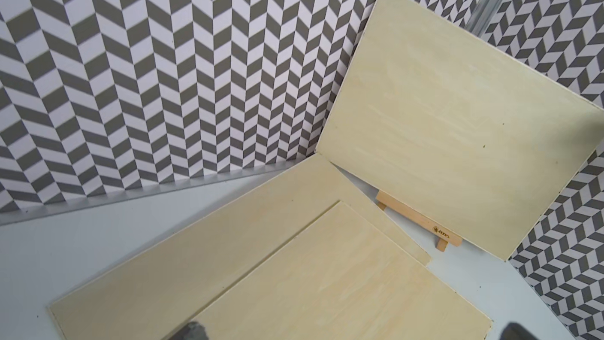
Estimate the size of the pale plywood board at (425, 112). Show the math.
Actual size: about 44.2 cm
Edges: (348, 69), (560, 189)
Size in pixels = sqrt((560 - 348)^2 + (189 - 69)^2) = 244 px
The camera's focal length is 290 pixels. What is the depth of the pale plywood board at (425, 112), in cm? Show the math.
Distance = focal length * actual size / size in pixels = 290 * 44.2 / 244 = 52.5 cm
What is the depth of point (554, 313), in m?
0.675
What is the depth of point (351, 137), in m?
0.614
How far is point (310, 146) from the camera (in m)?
0.679
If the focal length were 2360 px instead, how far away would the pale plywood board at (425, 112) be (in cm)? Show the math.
Distance = focal length * actual size / size in pixels = 2360 * 44.2 / 244 = 427.5 cm
